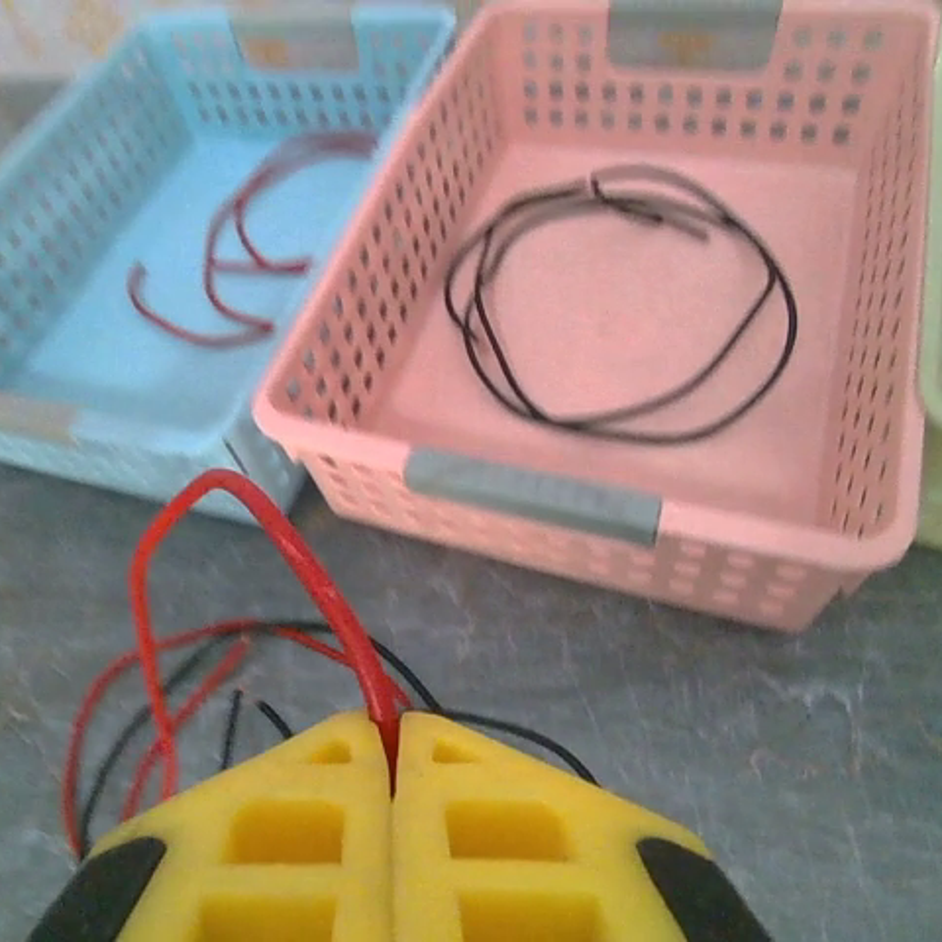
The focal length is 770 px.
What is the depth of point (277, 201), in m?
0.472
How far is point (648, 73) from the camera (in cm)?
39.9
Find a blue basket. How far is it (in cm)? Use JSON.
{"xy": [4, 332], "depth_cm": 41.1}
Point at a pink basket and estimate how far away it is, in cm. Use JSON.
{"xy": [736, 524], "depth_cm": 21.5}
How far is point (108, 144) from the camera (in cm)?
45.6
